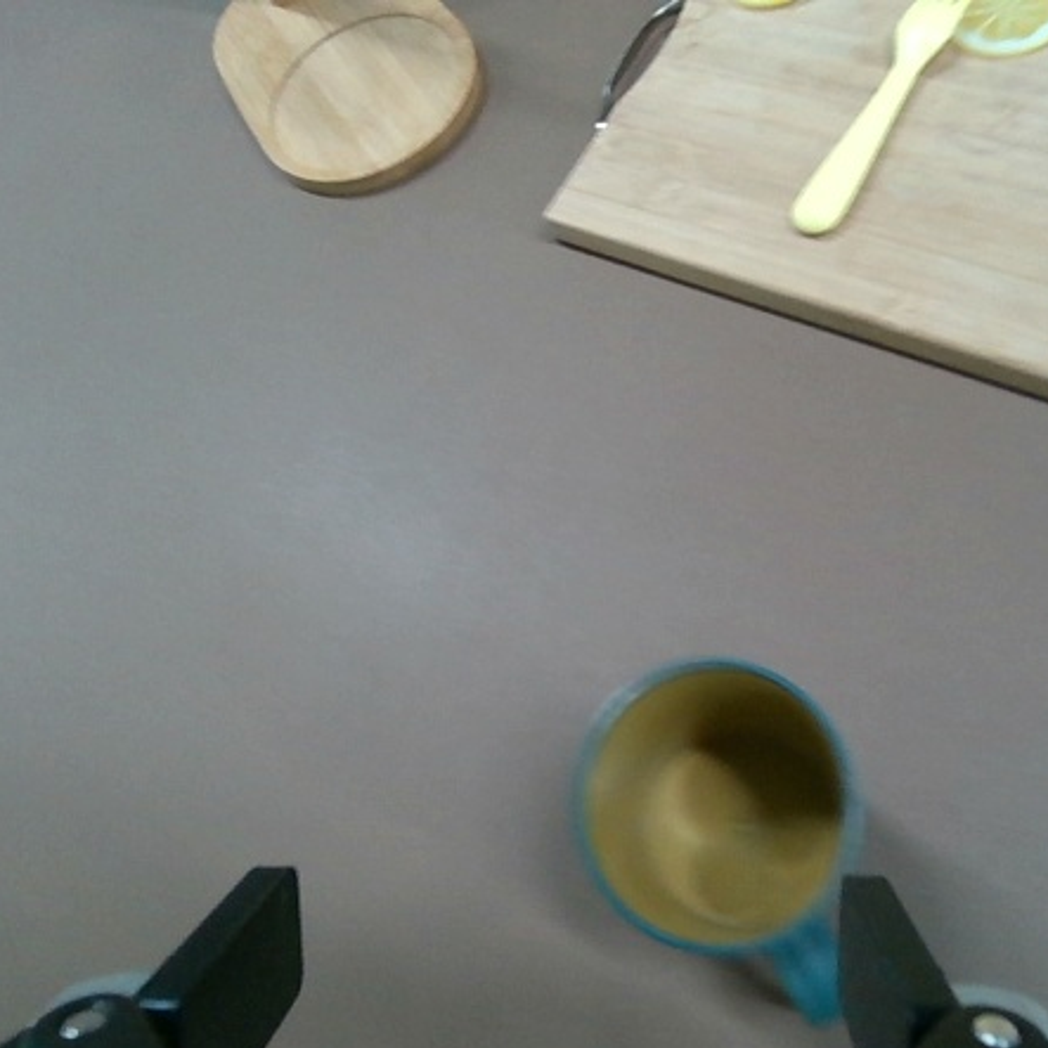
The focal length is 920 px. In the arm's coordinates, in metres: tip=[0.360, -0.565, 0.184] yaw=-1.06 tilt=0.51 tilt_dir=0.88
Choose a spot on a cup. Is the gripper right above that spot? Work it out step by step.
Cup: pixel (720, 814)
Spot straight below the gripper: (665, 931)
Error right in the image ≈ 0.006 m
Error up in the image ≈ 0.042 m
Image right, in the arm's axes = (cos(yaw), sin(yaw)) = (cos(-1.06), sin(-1.06)) = (0.489, -0.872)
Image up, in the arm's axes = (-sin(yaw), cos(yaw)) = (0.872, 0.489)
Move = error right × image right + error up × image up = 0.006 × (0.489, -0.872) + 0.042 × (0.872, 0.489) = (0.040, 0.015) m
New position = tip + move = (0.360, -0.565) + (0.040, 0.015) = (0.400, -0.550) m
Length of the move = √(0.040² + 0.015²) = 0.043 m
Lined up (within 0.02 m)? 0.043 ≥ 0.02, so no
